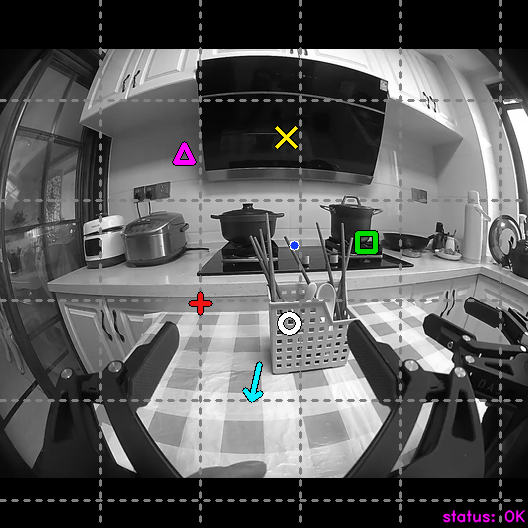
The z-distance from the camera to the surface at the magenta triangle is 98 centimeters.
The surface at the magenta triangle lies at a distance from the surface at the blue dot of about 82 centimeters.
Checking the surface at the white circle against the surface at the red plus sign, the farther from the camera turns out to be the surface at the red plus sign.
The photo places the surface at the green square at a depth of 81 centimeters.
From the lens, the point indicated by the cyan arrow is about 27 centimeters away.
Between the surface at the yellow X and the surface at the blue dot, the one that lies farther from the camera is the surface at the blue dot.
